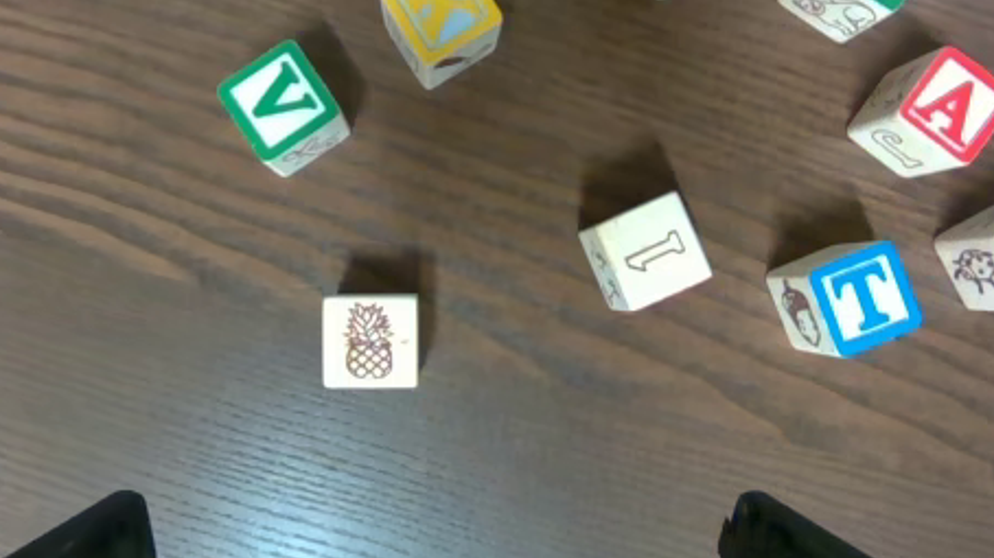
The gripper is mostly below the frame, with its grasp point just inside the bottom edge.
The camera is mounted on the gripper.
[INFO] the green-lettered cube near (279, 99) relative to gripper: 0.05m to the left, 0.03m up, 0.16m forward.
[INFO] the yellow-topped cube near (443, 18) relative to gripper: 0.00m to the right, 0.05m up, 0.17m forward.
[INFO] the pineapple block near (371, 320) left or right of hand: Left.
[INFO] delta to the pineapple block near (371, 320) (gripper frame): 0.02m to the left, 0.04m down, 0.13m forward.
